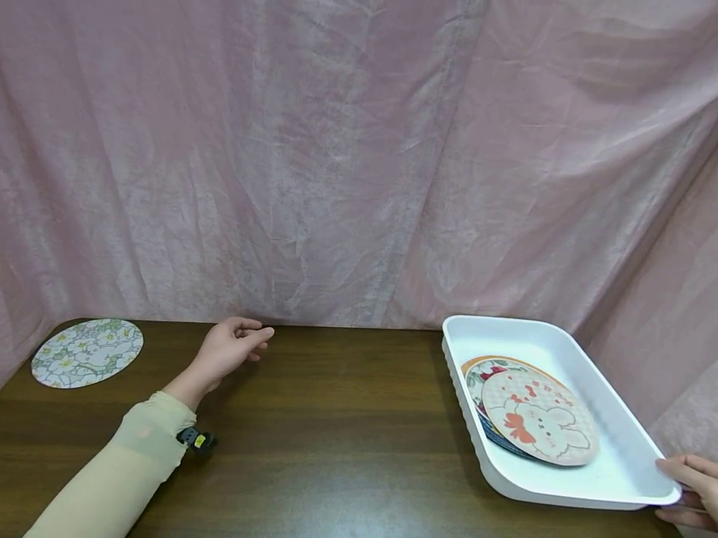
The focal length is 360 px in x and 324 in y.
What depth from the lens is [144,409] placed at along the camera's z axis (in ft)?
1.380

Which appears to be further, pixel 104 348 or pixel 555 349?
pixel 555 349

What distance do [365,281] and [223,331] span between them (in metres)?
0.281

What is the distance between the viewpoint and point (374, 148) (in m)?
0.498

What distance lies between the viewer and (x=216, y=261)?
63.2cm

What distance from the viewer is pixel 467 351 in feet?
2.432

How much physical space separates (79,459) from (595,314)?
3.150ft

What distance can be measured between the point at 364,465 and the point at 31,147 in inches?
27.35

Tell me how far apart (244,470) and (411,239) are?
46.8cm

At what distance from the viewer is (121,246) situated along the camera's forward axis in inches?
23.02

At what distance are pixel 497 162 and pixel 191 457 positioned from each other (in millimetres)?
641

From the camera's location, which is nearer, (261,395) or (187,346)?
(261,395)

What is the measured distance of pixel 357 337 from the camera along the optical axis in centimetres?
77.8

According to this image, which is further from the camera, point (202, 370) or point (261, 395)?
point (261, 395)

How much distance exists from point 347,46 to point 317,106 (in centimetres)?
7.6

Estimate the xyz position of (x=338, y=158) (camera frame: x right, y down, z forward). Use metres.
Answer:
(-0.029, -0.168, 0.492)

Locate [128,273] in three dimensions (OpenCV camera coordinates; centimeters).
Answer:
(-42.7, 0.9, 62.6)

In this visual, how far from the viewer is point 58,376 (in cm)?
57.3

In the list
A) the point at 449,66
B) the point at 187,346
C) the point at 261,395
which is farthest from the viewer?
the point at 187,346

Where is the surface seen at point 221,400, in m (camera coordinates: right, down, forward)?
(-0.229, 0.242, 0.579)

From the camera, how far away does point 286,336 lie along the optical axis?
745mm

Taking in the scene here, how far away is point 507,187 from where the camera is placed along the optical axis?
0.560 metres

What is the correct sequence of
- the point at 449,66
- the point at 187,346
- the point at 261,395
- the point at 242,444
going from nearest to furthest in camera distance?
the point at 449,66 → the point at 242,444 → the point at 261,395 → the point at 187,346
